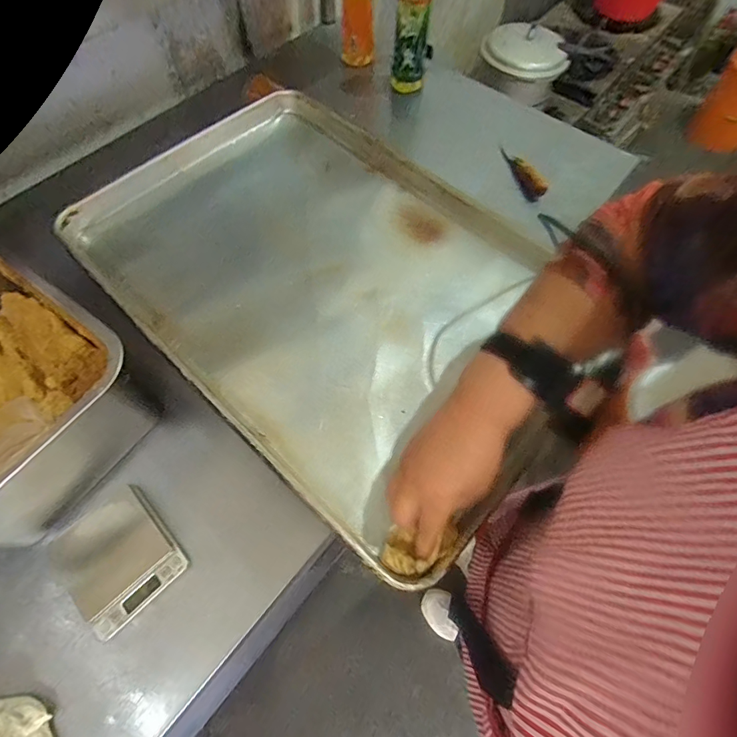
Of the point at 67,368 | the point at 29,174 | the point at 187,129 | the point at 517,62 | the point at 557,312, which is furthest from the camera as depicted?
the point at 517,62

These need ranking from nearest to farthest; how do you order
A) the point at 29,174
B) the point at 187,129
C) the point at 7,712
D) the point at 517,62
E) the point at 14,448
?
the point at 14,448, the point at 7,712, the point at 29,174, the point at 187,129, the point at 517,62

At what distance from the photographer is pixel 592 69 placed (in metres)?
1.414

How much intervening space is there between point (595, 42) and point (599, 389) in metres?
2.449

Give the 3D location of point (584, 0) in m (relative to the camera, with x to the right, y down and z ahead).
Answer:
(0.973, -1.660, 1.795)

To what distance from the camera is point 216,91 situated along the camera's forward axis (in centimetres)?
92.6

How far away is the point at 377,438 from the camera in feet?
1.329

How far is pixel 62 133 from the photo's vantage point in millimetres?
729

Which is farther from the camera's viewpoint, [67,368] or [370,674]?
[370,674]

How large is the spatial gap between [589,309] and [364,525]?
0.864ft

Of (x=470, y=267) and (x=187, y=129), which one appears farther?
(x=187, y=129)

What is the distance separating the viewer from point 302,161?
571 mm

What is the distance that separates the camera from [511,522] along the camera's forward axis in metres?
0.437

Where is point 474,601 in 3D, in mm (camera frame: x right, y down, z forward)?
(115, 251, 429)

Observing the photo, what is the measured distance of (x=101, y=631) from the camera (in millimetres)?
414

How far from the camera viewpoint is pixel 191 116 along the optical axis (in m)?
0.936

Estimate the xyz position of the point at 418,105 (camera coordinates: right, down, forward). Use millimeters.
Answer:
(108, -563, 854)

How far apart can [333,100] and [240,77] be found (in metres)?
0.220

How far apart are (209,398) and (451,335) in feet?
0.902

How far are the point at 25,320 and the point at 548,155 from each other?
0.889 m

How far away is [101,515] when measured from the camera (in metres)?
0.459

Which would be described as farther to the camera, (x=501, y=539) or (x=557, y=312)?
(x=501, y=539)

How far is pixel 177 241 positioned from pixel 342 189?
231mm
